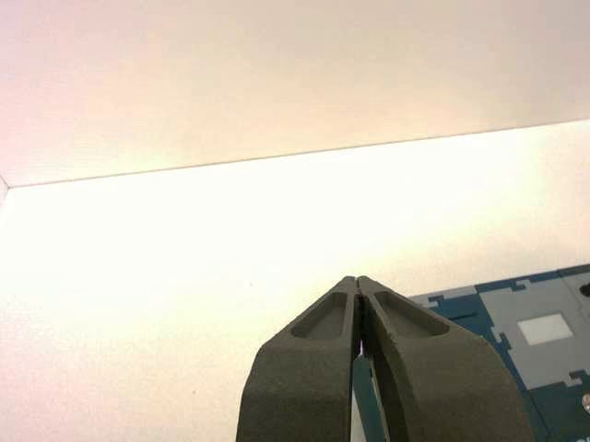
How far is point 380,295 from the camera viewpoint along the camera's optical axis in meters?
0.115

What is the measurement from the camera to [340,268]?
0.518 meters

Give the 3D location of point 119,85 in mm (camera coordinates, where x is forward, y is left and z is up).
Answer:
(541, 227, 177)

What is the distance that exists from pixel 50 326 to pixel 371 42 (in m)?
0.538

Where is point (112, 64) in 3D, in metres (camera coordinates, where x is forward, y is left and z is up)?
(0.521, 0.226, 0.196)

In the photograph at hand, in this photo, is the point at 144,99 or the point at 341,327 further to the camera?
the point at 144,99

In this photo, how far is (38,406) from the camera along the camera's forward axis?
0.424 metres

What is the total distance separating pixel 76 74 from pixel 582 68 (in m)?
0.767

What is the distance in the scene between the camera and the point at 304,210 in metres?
0.585

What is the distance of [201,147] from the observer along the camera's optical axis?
632 millimetres

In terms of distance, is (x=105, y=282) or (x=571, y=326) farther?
(x=105, y=282)

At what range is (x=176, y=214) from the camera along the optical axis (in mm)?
588

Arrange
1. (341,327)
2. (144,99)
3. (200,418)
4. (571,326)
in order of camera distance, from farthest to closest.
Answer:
1. (144,99)
2. (200,418)
3. (571,326)
4. (341,327)

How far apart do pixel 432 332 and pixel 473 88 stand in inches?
25.43

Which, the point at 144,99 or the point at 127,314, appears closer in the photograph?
the point at 127,314

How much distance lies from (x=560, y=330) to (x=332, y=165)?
0.397 m

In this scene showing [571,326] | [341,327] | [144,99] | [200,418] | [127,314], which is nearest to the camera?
[341,327]

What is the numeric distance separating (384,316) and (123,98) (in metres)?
0.553

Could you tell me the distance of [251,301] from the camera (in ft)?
1.618

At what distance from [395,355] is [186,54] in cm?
52.6

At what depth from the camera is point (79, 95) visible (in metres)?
0.544

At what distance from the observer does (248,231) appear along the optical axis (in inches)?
22.15

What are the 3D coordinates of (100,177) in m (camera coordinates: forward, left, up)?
(0.641, 0.297, 0.067)
